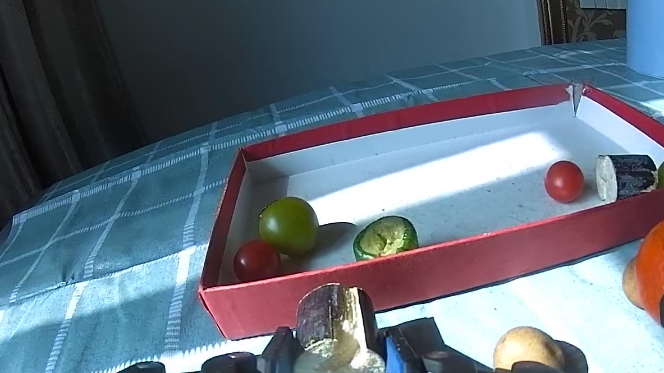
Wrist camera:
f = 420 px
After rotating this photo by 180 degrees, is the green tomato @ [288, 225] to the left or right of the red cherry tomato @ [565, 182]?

right

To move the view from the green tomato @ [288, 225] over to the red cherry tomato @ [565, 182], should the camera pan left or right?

right

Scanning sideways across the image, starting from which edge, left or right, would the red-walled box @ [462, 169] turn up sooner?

right

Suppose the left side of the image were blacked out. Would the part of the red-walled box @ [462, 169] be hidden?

no

